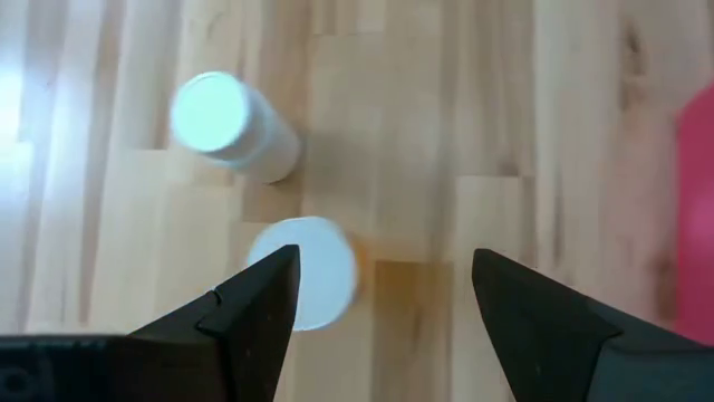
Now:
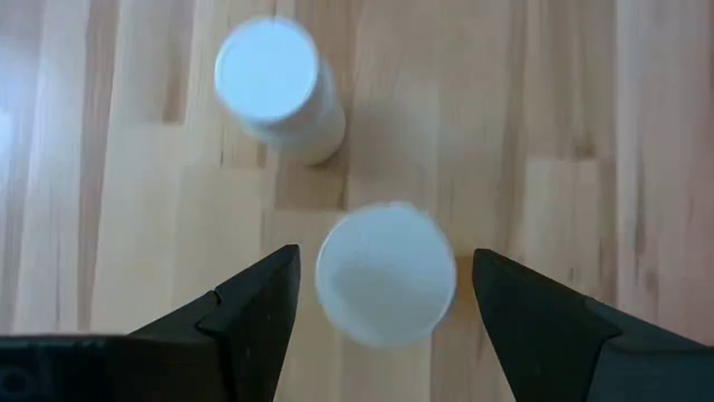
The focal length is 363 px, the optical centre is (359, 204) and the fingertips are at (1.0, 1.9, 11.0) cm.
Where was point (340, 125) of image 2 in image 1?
[292, 150]
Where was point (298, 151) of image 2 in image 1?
[253, 172]
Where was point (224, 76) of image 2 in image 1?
[178, 116]
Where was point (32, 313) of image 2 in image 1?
[42, 313]
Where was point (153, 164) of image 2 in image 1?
[142, 184]
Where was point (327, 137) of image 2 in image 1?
[279, 161]
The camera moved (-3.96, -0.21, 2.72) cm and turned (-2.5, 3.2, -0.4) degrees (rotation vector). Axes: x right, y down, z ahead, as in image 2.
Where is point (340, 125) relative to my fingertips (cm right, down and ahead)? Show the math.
Same point in image 1: (292, 150)
Lens distortion: small
With the camera's turn undone = (292, 150) rotated by (2.5, -3.2, 0.4) degrees = (271, 132)
Parallax in x = 271 - 340 = -69 px
Pixels from centre = 271 - 359 = -88 px
Depth = (focal length × move right - pixels from centre × move ahead) / parallax = (363 × (-3.96) - (-88) × 2.72) / (-69) = (-1437.48 - (-239.36)) / (-69) = -1198.12 / (-69) = 17.4 cm
Right of the camera = (x - centre x) × depth / focal length = (340 - 359) × 17.4 / 363 = -0.9 cm
Down from the camera = (y - centre y) × depth / focal length = (125 - 204) × 17.4 / 363 = -3.8 cm
Offset = (right, down, depth) - fingertips = (-0.9, -3.8, 17.4) - (1.0, 1.9, 11.0) = (-1.9, -5.7, 6.4) cm
Between the fingers? no
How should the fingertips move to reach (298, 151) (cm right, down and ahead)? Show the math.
Same point in image 1: (253, 172)
Lens distortion: small
With the camera's turn undone = (253, 172) rotated by (2.5, -3.2, 0.4) degrees = (230, 154)
Parallax in x = 230 - 298 = -68 px
Pixels from centre = 230 - 359 = -129 px
Depth = (focal length × move right - pixels from centre × move ahead) / parallax = (363 × (-3.96) - (-129) × 2.72) / (-68) = (-1437.48 - (-350.88)) / (-68) = -1086.6 / (-68) = 16.0 cm
Right of the camera = (x - centre x) × depth / focal length = (298 - 359) × 16.0 / 363 = -2.7 cm
Down from the camera = (y - centre y) × depth / focal length = (151 - 204) × 16.0 / 363 = -2.3 cm
Offset = (right, down, depth) - fingertips = (-2.7, -2.3, 16.0) - (1.0, 1.9, 11.0) = (-3.7, -4.2, 5.0) cm
Between the fingers? no
